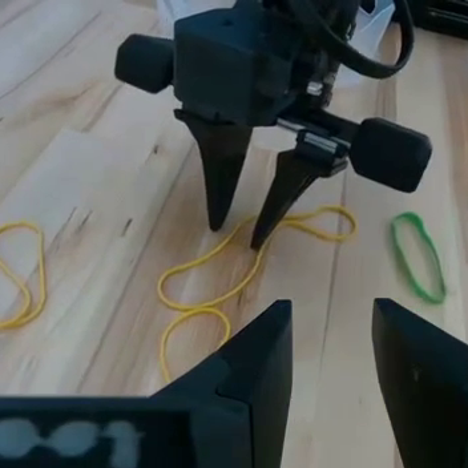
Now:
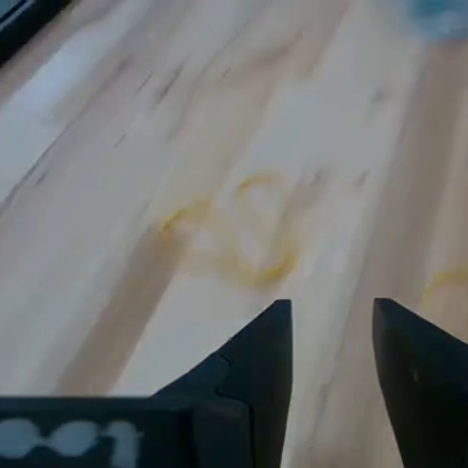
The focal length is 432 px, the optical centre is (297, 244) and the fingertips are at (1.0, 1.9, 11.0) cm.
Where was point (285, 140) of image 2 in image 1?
[54, 188]
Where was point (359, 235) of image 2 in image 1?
[115, 280]
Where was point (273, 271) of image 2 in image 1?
[17, 318]
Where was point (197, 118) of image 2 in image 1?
out of view
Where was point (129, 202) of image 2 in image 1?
out of view
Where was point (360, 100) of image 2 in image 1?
[138, 153]
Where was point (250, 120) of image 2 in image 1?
[19, 168]
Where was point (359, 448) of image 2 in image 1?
out of view
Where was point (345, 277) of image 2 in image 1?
[94, 320]
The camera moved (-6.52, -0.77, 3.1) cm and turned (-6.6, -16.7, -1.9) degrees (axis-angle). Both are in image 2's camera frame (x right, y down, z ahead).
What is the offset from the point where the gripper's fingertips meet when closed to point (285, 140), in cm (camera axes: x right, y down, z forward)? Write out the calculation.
Same point in image 1: (54, 188)
Lens distortion: small
With the camera's turn undone = (54, 188) rotated by (6.6, 16.7, 1.9) degrees = (199, 140)
Disparity in x = 199 - 285 = -86 px
Pixels from centre = 199 - 297 = -98 px
Depth = (focal length * move right - pixels from centre * move ahead) / disparity = (432 * (-6.52) - (-98) * 3.1) / (-86) = (-2816.64 - (-303.8)) / (-86) = -2512.84 / (-86) = 29.2 cm
Right of the camera = (x - centre x) * depth / focal length = (285 - 297) * 29.2 / 432 = -0.8 cm
Down from the camera = (y - centre y) * depth / focal length = (140 - 244) * 29.2 / 432 = -7.0 cm
Offset = (right, down, depth) - fingertips = (-0.8, -7.0, 29.2) - (1.0, 1.9, 11.0) = (-1.8, -8.9, 18.2) cm
Between the fingers? no
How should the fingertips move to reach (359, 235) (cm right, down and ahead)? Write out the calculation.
Same point in image 1: (115, 280)
Lens distortion: small
With the camera's turn undone = (115, 280) rotated by (6.6, 16.7, 1.9) degrees = (251, 225)
Disparity in x = 251 - 359 = -108 px
Pixels from centre = 251 - 297 = -46 px
Depth = (focal length * move right - pixels from centre * move ahead) / disparity = (432 * (-6.52) - (-46) * 3.1) / (-108) = (-2816.64 - (-142.6)) / (-108) = -2674.04 / (-108) = 24.8 cm
Right of the camera = (x - centre x) * depth / focal length = (359 - 297) * 24.8 / 432 = 3.6 cm
Down from the camera = (y - centre y) * depth / focal length = (235 - 244) * 24.8 / 432 = -0.5 cm
Offset = (right, down, depth) - fingertips = (3.6, -0.5, 24.8) - (1.0, 1.9, 11.0) = (2.6, -2.4, 13.8) cm
Between the fingers? no
